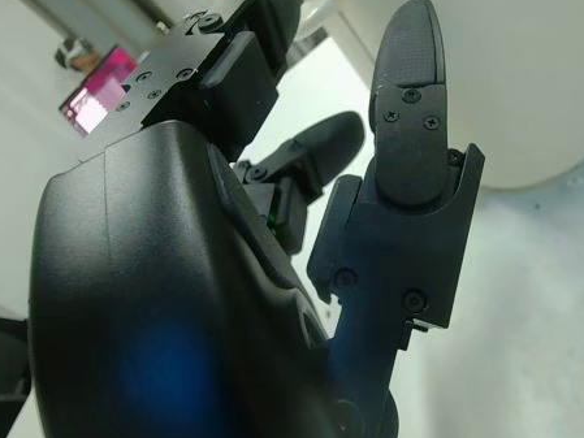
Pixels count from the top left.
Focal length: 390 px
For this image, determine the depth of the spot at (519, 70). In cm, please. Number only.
13.9
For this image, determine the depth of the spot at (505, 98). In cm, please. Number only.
14.5
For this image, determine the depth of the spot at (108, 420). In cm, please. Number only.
5.3
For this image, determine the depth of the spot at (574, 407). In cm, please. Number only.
11.4
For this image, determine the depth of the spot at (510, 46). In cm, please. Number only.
13.5
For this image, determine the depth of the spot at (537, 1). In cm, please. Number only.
12.8
